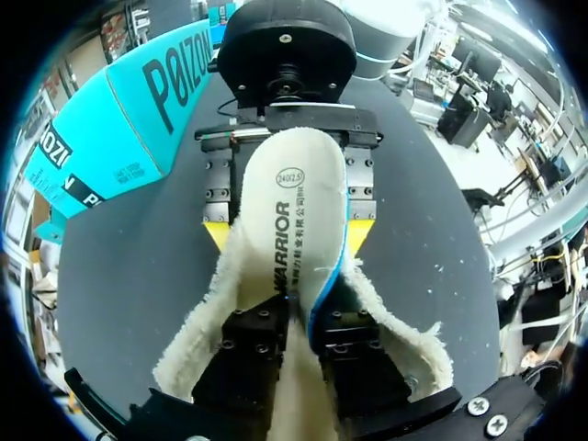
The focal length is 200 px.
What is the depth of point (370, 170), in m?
0.12
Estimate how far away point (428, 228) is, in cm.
17.2
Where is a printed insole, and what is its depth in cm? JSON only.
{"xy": [292, 216], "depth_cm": 10.7}
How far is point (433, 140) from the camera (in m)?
1.43
